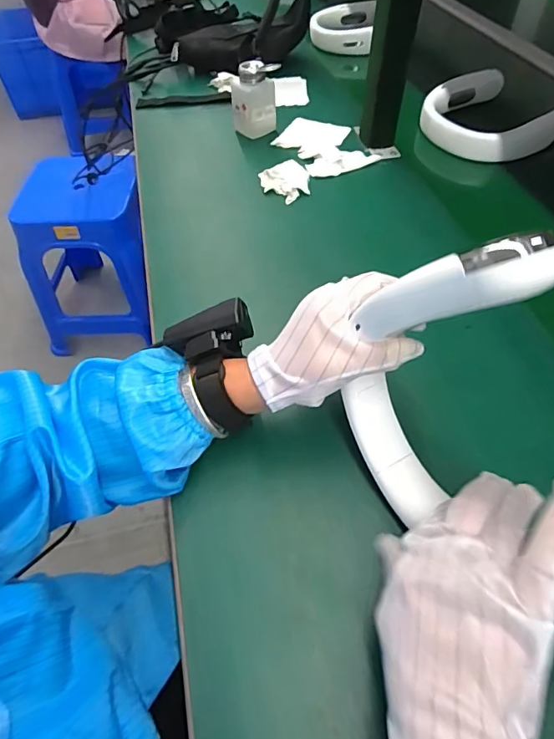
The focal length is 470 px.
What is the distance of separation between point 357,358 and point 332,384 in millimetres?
26

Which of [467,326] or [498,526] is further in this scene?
[467,326]

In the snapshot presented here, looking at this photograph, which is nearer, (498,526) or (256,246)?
(498,526)

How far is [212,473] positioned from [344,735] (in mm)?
184

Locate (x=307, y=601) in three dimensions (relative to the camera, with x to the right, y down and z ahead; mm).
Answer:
(20, 155, 360)

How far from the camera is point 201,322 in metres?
0.37

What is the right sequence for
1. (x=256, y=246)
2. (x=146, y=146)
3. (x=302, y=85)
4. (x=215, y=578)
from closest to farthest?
(x=215, y=578), (x=256, y=246), (x=146, y=146), (x=302, y=85)

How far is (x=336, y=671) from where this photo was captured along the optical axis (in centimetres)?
33.8

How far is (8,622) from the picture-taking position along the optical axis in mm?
280

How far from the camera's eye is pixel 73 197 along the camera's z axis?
1.08 m

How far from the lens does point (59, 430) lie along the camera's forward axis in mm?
372

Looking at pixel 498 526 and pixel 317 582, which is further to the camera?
pixel 317 582

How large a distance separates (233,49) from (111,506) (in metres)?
0.80

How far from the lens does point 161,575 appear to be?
55.9 centimetres

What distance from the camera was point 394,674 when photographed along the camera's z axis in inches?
11.00

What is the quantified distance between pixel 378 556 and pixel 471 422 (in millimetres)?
152

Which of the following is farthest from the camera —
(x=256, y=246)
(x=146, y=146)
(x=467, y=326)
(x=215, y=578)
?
(x=146, y=146)

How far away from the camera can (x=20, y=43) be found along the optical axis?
6.206ft

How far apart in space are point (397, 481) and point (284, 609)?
119 millimetres

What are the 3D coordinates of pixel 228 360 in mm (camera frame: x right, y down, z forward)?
(-39, -12, 370)

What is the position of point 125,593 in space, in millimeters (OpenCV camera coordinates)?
(-158, 220, 523)

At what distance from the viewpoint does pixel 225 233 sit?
22.84 inches

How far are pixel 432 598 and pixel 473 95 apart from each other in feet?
2.55
